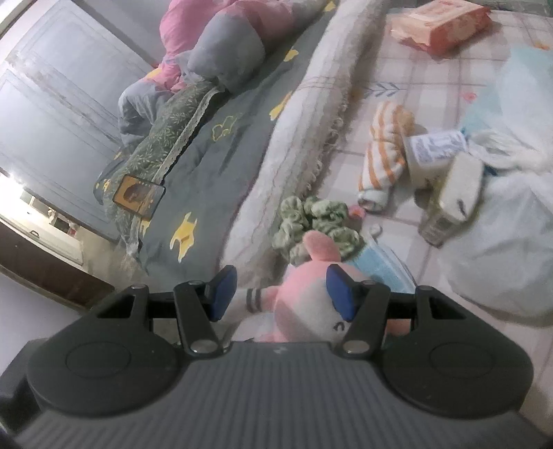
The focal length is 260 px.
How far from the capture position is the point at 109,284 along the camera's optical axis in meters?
1.768

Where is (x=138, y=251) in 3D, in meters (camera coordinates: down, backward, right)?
(0.084, -0.491, -0.308)

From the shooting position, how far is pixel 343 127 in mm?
337

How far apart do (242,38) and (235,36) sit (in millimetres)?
19

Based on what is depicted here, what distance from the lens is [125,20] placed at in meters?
2.166

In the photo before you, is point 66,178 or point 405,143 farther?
point 66,178

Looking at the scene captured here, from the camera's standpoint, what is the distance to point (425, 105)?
0.920 feet

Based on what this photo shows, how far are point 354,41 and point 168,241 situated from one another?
0.442 m

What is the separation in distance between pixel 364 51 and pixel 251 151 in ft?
0.916

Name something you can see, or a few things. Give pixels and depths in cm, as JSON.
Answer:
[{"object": "green cloth", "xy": [311, 221], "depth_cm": 26.9}]

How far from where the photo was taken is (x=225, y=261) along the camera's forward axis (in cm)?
27.7

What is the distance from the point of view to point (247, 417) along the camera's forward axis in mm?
37

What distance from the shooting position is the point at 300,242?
25.7 centimetres

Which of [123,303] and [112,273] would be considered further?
[112,273]

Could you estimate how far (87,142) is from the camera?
1905 millimetres

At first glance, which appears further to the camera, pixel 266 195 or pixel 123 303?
pixel 266 195

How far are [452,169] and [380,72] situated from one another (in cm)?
28.8

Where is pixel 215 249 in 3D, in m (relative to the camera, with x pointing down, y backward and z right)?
(0.042, -0.285, -0.075)
